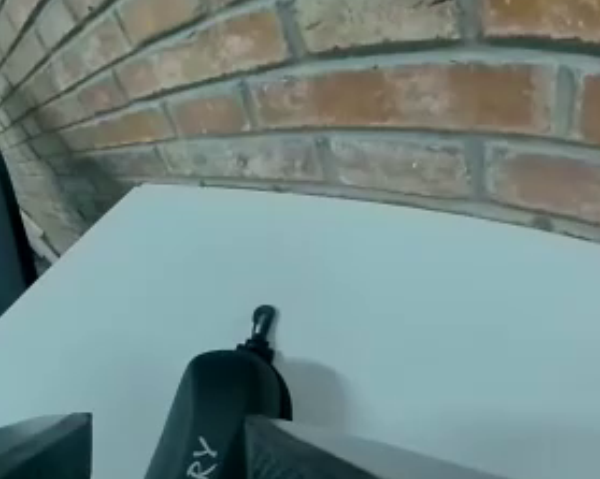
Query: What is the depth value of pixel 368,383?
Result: 8.0 inches
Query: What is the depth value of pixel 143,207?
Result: 16.8 inches
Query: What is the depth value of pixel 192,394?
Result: 5.8 inches
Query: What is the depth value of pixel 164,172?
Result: 17.5 inches
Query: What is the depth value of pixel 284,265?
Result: 11.3 inches
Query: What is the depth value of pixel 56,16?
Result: 11.5 inches
